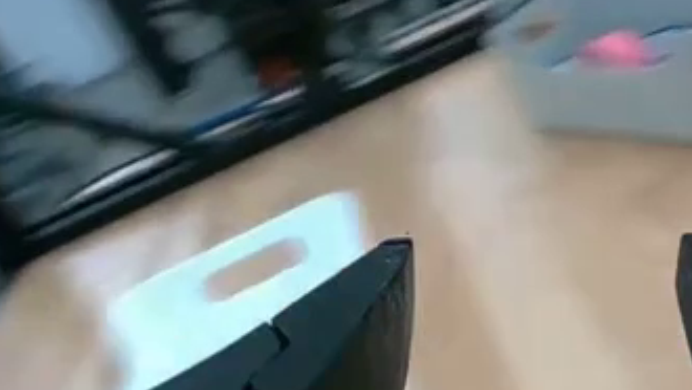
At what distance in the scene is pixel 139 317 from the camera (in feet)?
1.268

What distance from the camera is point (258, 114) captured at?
0.788 metres

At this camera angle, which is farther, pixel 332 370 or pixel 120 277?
pixel 120 277

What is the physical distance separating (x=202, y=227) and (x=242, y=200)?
0.141ft

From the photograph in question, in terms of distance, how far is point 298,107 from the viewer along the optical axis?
768mm

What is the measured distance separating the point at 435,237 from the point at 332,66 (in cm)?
34.7

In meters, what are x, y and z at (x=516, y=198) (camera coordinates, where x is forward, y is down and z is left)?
(0.446, 0.002, -0.115)

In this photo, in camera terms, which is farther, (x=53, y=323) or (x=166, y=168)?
(x=166, y=168)

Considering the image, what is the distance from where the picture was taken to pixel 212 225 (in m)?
0.660

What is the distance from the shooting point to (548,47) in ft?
1.710

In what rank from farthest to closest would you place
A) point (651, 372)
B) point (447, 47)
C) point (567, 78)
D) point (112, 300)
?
point (447, 47) > point (112, 300) > point (567, 78) > point (651, 372)

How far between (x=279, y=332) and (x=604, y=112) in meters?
0.421

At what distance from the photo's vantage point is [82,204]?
82.7cm

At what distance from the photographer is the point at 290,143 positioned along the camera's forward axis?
29.93 inches

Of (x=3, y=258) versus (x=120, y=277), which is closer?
(x=120, y=277)

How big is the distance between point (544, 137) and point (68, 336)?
0.409 metres

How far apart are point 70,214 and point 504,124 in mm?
513

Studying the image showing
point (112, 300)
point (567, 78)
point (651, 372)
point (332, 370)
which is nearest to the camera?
point (332, 370)

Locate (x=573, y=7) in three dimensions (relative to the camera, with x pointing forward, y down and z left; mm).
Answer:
(530, -155, -187)

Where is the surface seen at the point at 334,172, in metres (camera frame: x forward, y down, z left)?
(0.631, -0.021, 0.008)

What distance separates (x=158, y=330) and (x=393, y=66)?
17.60 inches

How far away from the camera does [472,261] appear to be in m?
0.411

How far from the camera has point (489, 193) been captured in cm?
47.0
